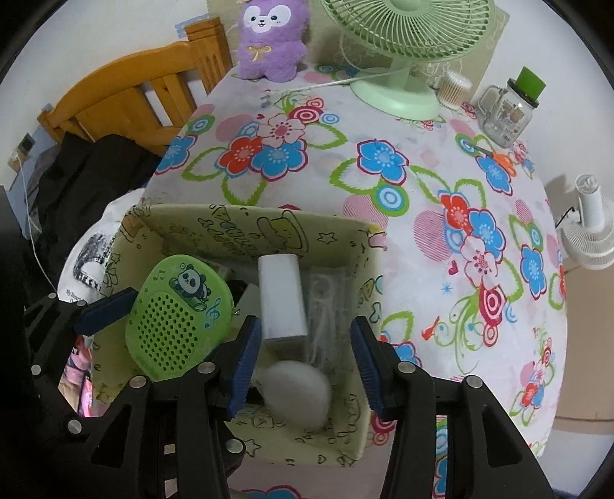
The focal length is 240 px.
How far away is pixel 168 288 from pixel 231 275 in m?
0.077

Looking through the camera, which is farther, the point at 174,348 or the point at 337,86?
the point at 337,86

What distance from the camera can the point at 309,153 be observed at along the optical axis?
0.284 meters

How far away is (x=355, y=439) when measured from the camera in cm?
10.4

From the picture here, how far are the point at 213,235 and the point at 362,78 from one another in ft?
1.264

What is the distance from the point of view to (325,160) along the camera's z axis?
28.1 cm

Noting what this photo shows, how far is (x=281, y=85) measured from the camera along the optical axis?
0.349m

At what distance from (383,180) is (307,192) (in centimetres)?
9.8

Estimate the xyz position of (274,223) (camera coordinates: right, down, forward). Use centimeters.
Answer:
(-2.0, -2.5, 15.3)

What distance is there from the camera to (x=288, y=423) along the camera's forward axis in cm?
13.9

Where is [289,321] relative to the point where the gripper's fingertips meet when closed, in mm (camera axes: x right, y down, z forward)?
(-11, 0, 15)

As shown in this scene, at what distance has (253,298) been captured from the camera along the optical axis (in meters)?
0.192

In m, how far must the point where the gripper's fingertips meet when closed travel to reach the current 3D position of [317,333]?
0.045

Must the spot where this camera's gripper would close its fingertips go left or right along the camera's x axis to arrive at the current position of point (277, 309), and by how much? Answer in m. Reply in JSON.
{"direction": "left", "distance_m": 0.019}

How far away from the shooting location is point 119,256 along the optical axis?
14.4 centimetres

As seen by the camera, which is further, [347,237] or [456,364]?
[456,364]

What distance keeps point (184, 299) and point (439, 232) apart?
10.59 inches

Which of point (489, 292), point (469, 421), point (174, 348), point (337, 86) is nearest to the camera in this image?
point (469, 421)

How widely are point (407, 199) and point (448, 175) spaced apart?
0.305ft

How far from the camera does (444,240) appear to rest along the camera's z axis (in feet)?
0.804

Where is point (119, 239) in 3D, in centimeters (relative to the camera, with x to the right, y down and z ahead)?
(-14.6, -1.9, 14.3)

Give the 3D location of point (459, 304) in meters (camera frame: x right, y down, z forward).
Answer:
(0.173, 0.046, 0.221)

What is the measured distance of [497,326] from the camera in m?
0.211

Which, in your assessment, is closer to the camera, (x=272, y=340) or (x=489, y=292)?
(x=272, y=340)

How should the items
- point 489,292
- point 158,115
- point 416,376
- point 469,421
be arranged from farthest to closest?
point 158,115 > point 489,292 > point 416,376 > point 469,421

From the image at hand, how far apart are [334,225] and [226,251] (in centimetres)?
10.1

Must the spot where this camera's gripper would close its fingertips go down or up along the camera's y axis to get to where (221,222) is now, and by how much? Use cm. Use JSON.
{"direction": "up", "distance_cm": 6.5}
